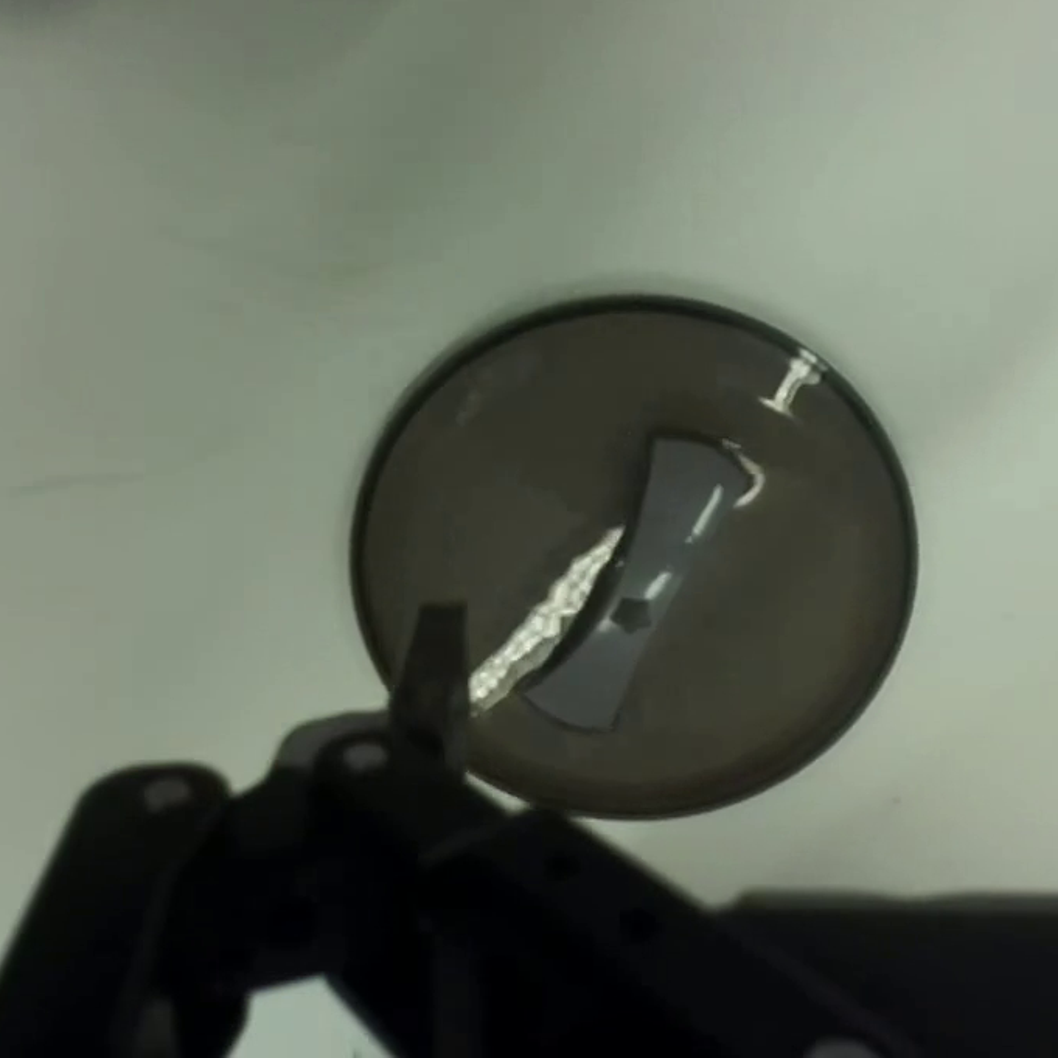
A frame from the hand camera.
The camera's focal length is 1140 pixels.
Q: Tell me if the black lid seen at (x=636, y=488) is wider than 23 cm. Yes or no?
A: no
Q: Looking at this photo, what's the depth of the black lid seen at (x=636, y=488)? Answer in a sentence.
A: That's 22.6 cm.
